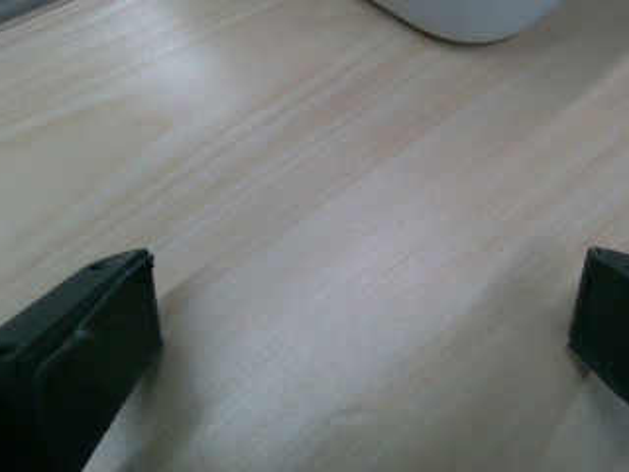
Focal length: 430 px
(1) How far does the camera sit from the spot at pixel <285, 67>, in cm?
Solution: 13.5 cm
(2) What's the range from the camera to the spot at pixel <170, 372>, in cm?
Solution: 9.4 cm
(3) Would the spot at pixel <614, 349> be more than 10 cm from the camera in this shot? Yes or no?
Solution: No
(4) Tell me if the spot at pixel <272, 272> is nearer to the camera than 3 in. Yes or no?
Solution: No
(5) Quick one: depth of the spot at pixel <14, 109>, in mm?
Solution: 128 mm
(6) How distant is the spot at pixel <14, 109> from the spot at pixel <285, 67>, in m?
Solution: 0.083 m
